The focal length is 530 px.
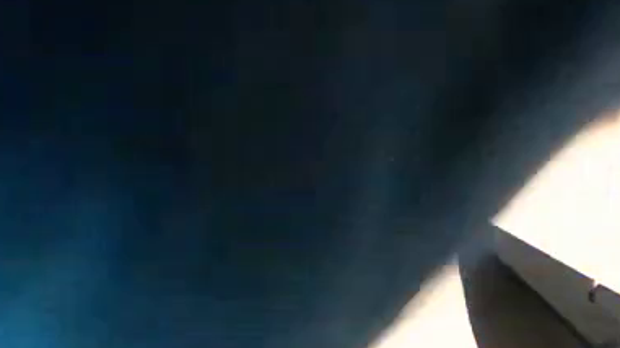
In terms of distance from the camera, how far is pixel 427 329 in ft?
0.625

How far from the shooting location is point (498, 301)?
0.085 meters

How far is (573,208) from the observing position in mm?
212

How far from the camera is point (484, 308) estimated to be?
91mm

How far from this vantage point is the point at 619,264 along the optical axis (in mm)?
220
